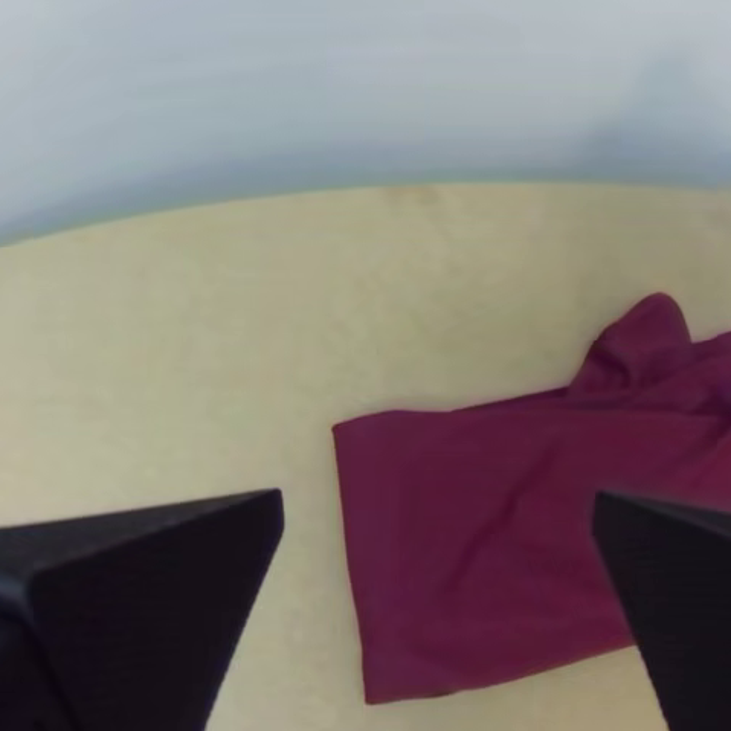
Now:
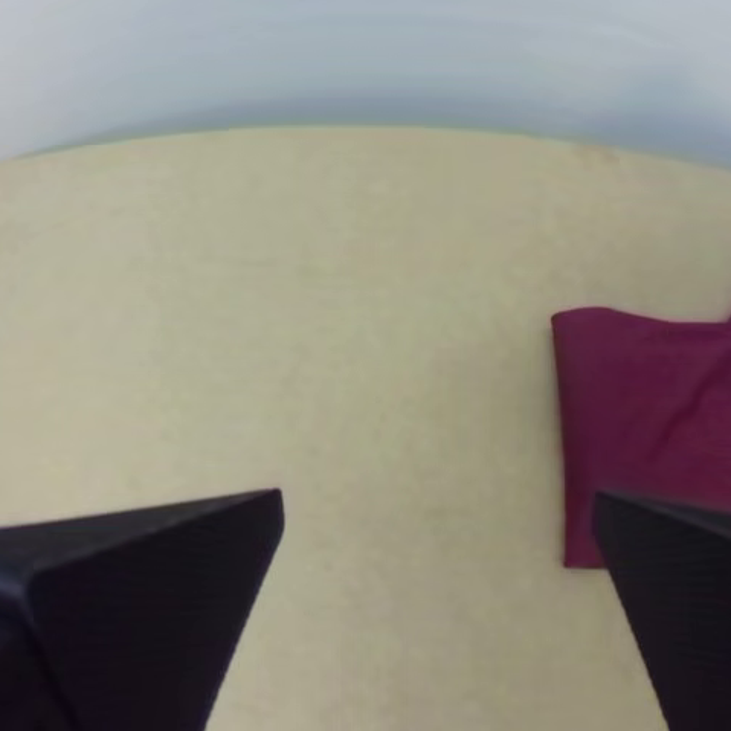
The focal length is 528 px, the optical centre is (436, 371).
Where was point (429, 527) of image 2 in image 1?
hidden
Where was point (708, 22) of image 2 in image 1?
[534, 13]
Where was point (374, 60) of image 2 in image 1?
[147, 140]
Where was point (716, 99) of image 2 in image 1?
[563, 101]
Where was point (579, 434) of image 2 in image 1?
[364, 565]
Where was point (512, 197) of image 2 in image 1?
[302, 273]
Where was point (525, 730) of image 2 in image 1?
out of view
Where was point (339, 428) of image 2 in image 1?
hidden
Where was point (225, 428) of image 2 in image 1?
hidden
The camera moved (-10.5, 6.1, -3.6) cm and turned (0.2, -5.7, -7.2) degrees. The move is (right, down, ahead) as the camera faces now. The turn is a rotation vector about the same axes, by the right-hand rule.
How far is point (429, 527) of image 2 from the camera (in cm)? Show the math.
In image 1: hidden, so can't triangulate
Depth by eye ≈ 28.0 cm
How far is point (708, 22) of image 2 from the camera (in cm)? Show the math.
In image 1: (534, 13)
Lens distortion: too large to triangulate
Depth by eye ≈ 34.1 cm
